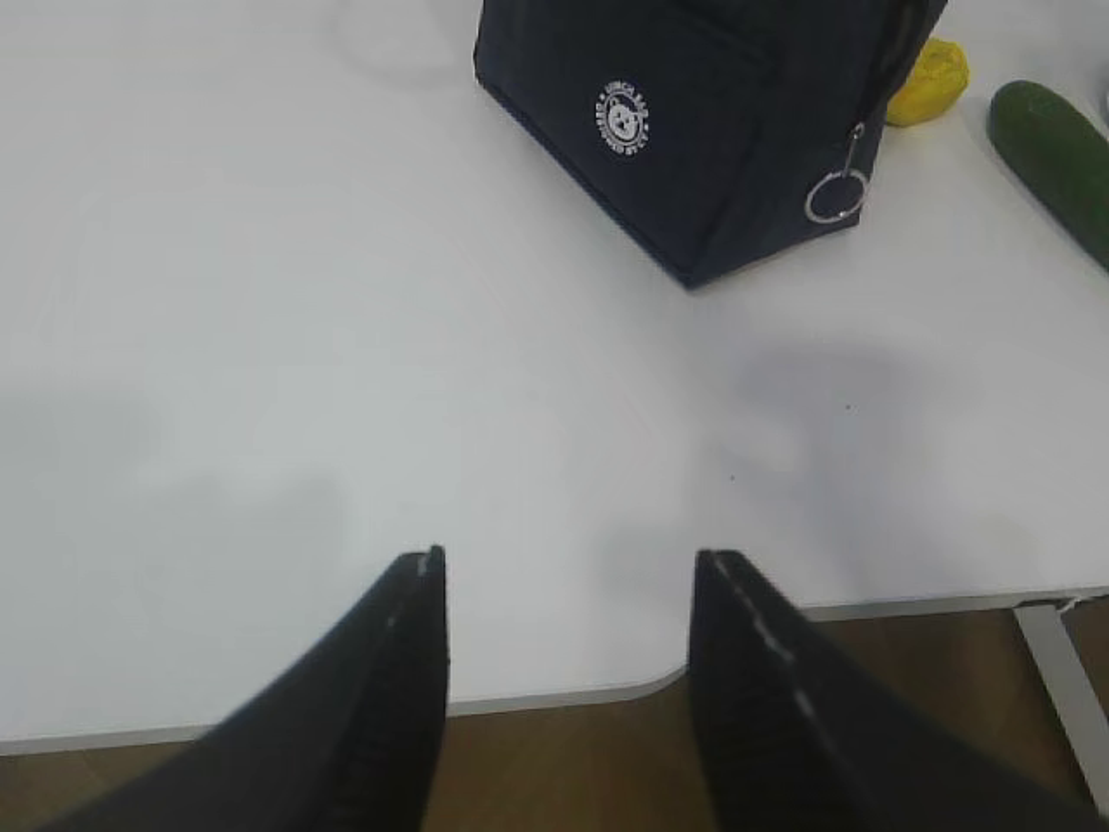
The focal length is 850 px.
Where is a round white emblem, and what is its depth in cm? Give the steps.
Location: (621, 108)
Edge pixels: (622, 82), (622, 153)
Size in the image = 153 - 82 = 71 px
Physical size ~ 3.2 cm
Depth = focal length * physical size / size in the image = 850 * 3.2 / 71 = 38.3 cm
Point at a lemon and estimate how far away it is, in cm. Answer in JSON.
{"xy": [938, 82], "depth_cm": 49.4}
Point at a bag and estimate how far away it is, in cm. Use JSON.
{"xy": [718, 122], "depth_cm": 35.5}
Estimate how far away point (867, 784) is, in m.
0.072
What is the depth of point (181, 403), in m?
0.357
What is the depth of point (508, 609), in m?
0.313
